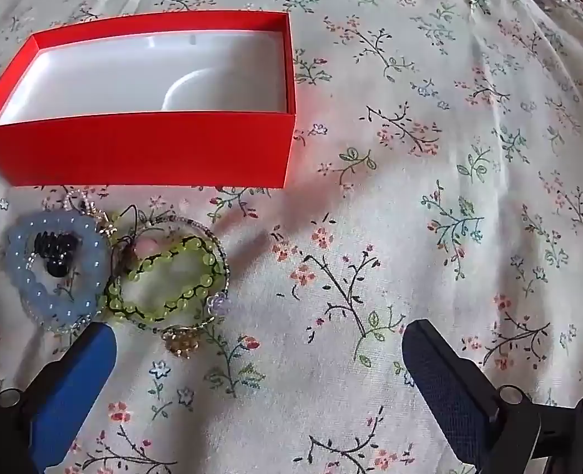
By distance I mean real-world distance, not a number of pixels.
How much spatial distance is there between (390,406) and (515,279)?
0.358ft

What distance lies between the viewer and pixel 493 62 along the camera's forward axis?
0.251 metres

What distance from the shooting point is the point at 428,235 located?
182mm

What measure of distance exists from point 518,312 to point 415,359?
0.379 ft

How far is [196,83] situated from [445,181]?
15.7 centimetres

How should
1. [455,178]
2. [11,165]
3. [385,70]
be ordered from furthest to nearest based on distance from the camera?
[385,70] → [455,178] → [11,165]

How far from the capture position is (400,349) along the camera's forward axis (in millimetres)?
157

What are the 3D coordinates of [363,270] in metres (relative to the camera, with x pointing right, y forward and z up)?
(0.037, 0.170, -0.017)

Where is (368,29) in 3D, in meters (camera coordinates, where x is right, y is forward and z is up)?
(0.068, 0.245, 0.173)

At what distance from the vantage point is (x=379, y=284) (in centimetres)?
16.9

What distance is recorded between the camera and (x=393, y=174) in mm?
191

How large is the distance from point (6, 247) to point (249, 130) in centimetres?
16.2

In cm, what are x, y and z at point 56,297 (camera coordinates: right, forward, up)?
(-12.3, 14.8, -3.3)

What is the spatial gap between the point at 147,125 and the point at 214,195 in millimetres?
56

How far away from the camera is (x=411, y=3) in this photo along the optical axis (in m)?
0.269

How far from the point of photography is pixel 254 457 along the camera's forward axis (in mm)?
128

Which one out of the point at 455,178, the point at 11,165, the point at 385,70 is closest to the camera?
the point at 11,165

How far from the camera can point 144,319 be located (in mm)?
152

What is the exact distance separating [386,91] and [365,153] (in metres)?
0.066

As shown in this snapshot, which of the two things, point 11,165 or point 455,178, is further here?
point 455,178

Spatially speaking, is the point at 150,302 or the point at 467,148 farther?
the point at 467,148

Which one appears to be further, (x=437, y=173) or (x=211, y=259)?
(x=437, y=173)

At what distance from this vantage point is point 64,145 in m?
0.139
